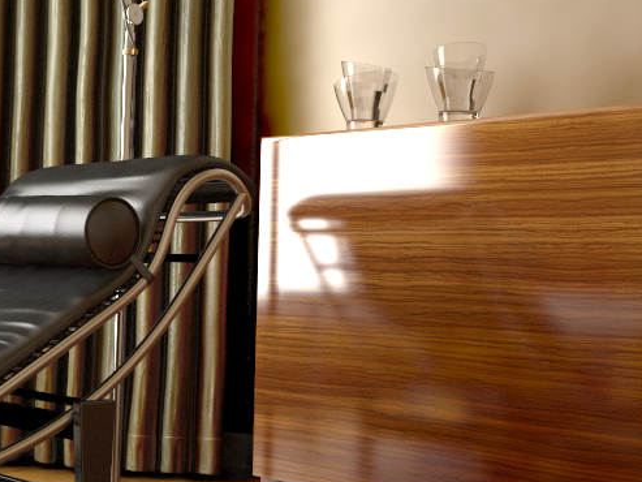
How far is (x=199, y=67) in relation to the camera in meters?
3.21

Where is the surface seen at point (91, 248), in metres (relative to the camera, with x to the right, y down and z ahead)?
(-0.41, 0.01, 2.01)

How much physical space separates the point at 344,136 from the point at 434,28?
0.56m

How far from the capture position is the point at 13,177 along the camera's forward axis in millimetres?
3218

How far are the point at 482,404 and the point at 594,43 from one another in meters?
0.91

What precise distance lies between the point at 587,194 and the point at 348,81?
2.41ft

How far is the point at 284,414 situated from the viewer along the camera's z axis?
8.87ft

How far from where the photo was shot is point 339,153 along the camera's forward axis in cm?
262

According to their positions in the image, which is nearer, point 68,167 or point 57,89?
point 68,167

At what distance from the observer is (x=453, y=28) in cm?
297

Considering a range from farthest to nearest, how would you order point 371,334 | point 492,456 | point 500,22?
point 500,22
point 371,334
point 492,456

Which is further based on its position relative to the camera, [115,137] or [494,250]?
[115,137]

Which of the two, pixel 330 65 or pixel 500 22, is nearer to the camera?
pixel 500 22

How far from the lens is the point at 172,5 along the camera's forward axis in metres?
3.26

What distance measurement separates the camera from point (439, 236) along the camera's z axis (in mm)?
2433

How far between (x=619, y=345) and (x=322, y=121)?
1.33 m

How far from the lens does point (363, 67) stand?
2.73 meters

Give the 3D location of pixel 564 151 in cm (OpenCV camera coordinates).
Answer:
(46, -17, 225)

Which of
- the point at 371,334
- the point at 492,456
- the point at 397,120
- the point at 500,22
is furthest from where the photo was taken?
the point at 397,120

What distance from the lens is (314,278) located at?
2.66 meters

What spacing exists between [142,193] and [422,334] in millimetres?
688

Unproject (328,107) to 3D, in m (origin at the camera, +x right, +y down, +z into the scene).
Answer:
(0.02, -0.38, 3.24)

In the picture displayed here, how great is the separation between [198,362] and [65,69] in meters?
0.91
